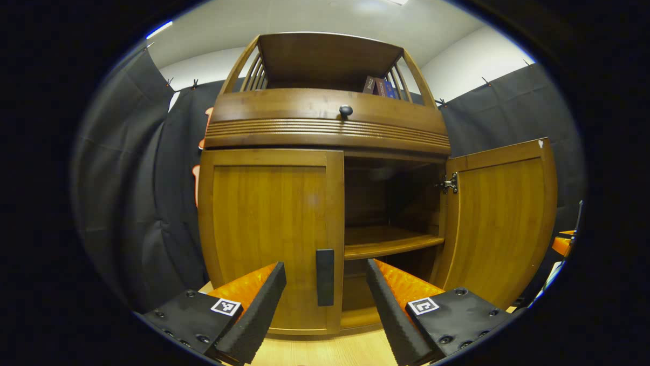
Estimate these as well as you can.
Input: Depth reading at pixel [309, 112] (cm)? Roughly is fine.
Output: Roughly 30 cm
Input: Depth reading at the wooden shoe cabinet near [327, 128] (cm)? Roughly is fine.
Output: Roughly 30 cm
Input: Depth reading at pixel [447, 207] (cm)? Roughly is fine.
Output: Roughly 32 cm
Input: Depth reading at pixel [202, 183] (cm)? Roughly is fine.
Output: Roughly 25 cm
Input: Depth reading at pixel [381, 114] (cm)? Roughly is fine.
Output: Roughly 31 cm
